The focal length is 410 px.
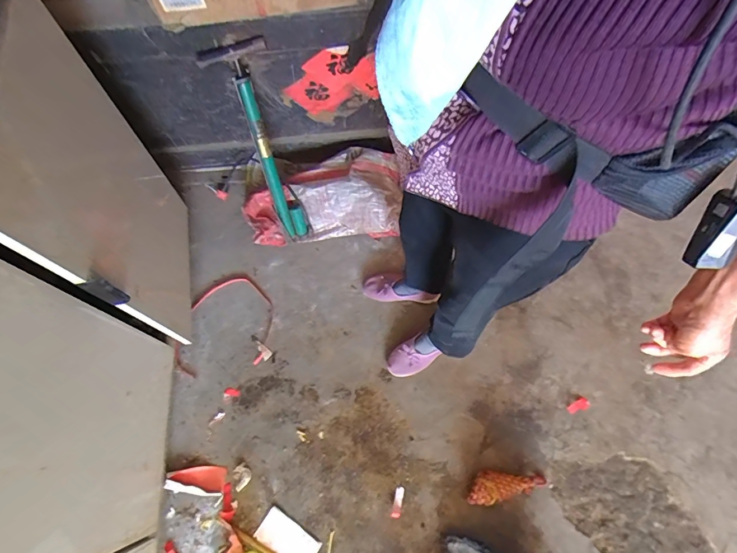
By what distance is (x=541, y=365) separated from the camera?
118.6 cm

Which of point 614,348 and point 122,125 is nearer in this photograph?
point 122,125

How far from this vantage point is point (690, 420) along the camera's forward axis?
1.14 m

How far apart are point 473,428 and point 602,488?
1.183ft

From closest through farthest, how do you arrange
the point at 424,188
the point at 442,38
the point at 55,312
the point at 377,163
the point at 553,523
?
1. the point at 442,38
2. the point at 424,188
3. the point at 55,312
4. the point at 553,523
5. the point at 377,163

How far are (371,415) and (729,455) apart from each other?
0.98 m

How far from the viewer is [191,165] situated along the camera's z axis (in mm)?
1329

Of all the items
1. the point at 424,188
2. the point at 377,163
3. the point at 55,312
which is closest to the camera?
the point at 424,188

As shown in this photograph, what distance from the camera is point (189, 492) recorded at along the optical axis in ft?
3.36

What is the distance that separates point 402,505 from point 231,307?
72.3cm

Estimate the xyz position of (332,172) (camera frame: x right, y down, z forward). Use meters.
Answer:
(-0.111, -0.318, 1.250)

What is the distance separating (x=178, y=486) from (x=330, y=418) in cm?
40.8

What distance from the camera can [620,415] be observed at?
1145 millimetres

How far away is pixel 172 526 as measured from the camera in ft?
3.30

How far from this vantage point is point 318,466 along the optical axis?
106.1cm

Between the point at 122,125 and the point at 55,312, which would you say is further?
the point at 122,125

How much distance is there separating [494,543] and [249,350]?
0.81m

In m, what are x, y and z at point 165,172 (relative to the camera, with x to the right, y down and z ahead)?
(-0.633, -0.326, 1.280)

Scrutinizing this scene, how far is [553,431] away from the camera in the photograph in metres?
1.11

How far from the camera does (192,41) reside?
914 mm

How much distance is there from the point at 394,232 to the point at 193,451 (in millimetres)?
830

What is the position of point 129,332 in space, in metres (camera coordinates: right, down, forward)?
(-0.535, 0.125, 0.917)
